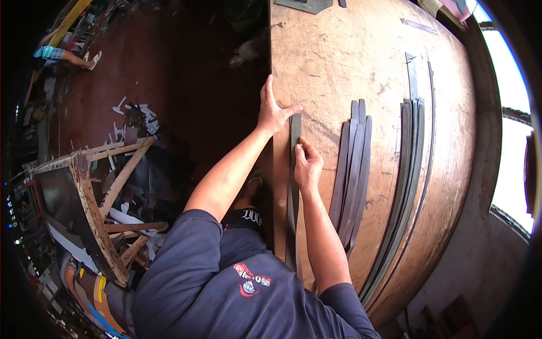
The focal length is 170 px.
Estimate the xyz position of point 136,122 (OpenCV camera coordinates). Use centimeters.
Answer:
(-125.9, -47.6, 117.4)

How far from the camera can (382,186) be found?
1.703 ft

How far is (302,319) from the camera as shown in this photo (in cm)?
20.1

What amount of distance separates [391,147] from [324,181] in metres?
0.269

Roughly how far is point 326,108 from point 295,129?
0.107 m

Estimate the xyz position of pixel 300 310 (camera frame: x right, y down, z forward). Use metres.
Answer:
(0.045, 0.231, 0.225)

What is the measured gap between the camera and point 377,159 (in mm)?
488

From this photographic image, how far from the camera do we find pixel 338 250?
359 mm

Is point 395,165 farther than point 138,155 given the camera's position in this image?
No

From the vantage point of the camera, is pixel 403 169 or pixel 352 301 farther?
pixel 403 169

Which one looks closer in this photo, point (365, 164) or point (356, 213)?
point (365, 164)

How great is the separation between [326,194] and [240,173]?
0.917ft

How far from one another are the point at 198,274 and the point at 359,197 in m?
0.505

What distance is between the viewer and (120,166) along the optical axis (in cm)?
106.4

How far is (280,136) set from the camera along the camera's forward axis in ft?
1.492

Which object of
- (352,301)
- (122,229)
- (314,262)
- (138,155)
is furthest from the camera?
(138,155)

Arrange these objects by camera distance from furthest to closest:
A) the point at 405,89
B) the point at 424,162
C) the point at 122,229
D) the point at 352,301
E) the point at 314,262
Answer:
the point at 122,229, the point at 424,162, the point at 405,89, the point at 314,262, the point at 352,301

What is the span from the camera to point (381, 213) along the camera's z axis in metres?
0.556

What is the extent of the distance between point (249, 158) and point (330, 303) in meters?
0.369

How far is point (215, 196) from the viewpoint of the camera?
31.7 centimetres

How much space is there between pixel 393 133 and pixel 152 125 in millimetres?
1622

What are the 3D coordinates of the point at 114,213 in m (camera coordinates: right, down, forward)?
(-1.497, 0.373, 1.079)

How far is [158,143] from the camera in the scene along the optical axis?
1.217 meters
